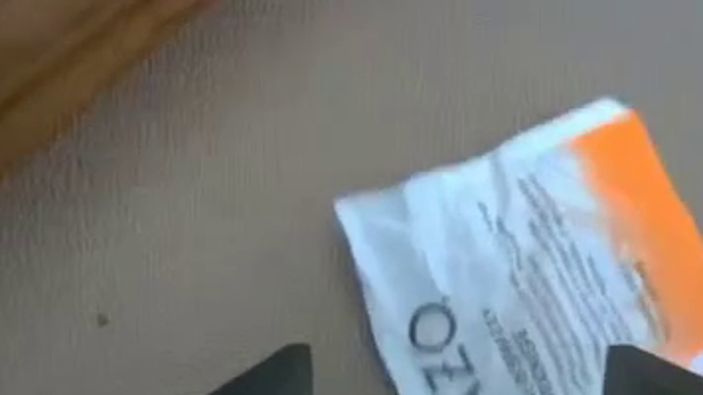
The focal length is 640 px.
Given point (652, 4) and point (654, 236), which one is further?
point (652, 4)

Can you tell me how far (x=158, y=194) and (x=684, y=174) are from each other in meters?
0.12

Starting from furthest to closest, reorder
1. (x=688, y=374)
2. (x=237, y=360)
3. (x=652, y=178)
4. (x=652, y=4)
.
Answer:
(x=652, y=4) > (x=652, y=178) > (x=237, y=360) > (x=688, y=374)

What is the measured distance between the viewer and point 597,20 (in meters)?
0.16

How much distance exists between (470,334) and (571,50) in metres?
0.08

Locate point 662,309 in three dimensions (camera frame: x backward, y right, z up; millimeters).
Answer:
(-131, 67, -24)

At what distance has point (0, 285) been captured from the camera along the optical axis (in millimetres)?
118

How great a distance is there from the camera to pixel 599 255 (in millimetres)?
132

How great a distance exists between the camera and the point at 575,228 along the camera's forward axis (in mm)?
133

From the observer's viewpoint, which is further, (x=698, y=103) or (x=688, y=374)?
(x=698, y=103)

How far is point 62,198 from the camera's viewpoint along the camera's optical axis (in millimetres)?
125

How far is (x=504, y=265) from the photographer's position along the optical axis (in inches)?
5.02

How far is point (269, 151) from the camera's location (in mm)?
135

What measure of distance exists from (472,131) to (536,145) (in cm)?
1.4

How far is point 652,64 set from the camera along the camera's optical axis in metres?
0.16

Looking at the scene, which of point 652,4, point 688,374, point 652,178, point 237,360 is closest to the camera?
point 688,374

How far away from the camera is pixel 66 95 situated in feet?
0.41

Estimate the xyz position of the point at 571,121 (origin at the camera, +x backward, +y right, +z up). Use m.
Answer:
(-0.144, 0.050, 0.017)

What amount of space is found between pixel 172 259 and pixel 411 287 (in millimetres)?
46

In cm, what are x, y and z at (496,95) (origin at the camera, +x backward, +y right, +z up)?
(-14.9, 3.4, 2.3)

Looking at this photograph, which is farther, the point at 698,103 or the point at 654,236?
the point at 698,103

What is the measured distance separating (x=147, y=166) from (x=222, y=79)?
0.02m

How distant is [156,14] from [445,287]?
7.7cm
